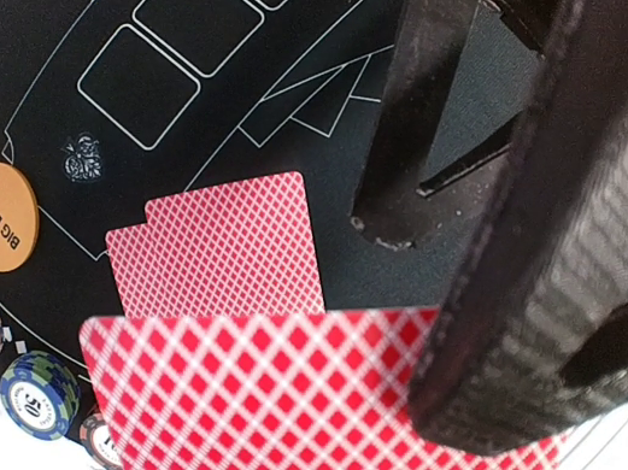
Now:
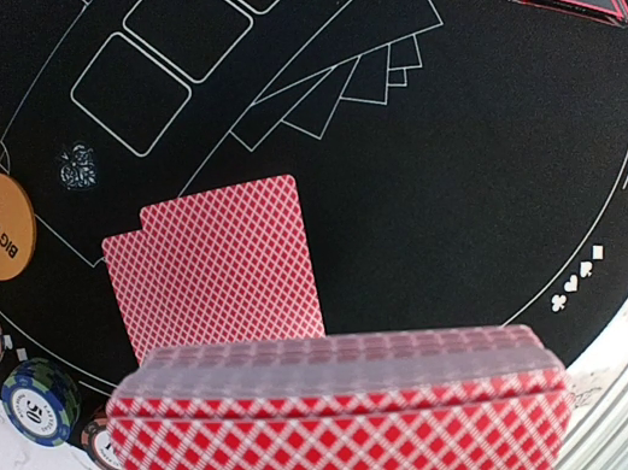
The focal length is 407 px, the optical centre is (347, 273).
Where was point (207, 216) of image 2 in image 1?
[213, 211]
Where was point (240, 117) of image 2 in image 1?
[249, 112]
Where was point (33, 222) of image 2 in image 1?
[35, 213]
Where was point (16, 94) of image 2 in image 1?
[22, 84]
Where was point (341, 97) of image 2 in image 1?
[351, 95]
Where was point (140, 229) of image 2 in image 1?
[145, 223]
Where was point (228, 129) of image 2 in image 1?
[236, 124]
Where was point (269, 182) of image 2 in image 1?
[276, 179]
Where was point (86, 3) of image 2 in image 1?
out of view
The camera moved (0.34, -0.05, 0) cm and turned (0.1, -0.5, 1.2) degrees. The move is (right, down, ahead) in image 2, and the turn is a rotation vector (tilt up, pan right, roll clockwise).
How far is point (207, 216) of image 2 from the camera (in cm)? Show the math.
In image 1: (213, 211)
Lens distortion: too large to triangulate
Estimated depth ≈ 14.8 cm
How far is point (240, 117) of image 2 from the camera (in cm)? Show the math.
In image 1: (249, 112)
Lens distortion: too large to triangulate
Estimated depth ≈ 14.1 cm
